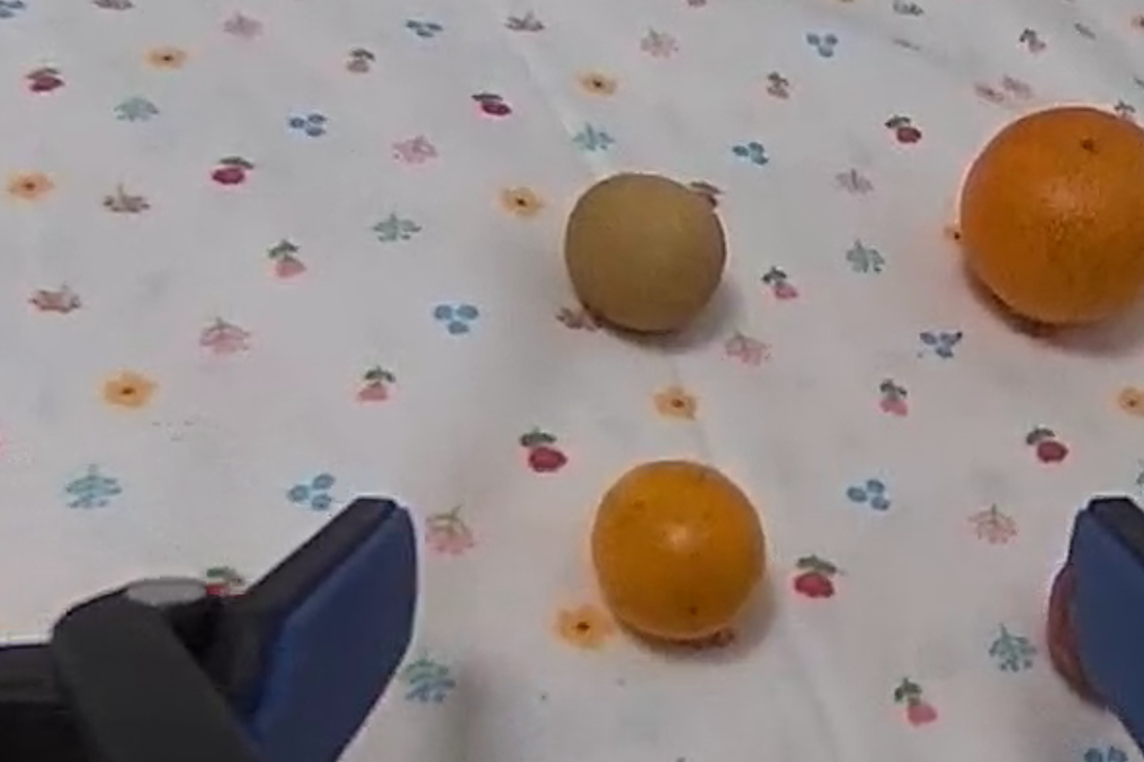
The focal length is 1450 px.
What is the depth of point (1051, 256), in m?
0.262
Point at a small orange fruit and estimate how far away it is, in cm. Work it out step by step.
Pixel: (1065, 193)
Edge pixels: (1071, 106), (1071, 324)
Size in the image = 324 − 106 = 218 px
Actual size ≈ 4.1 cm
Depth = focal length × actual size ÷ size in the image = 1450 × 4.1 ÷ 218 = 27.3 cm
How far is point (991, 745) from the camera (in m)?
0.202
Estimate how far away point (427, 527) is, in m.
0.206
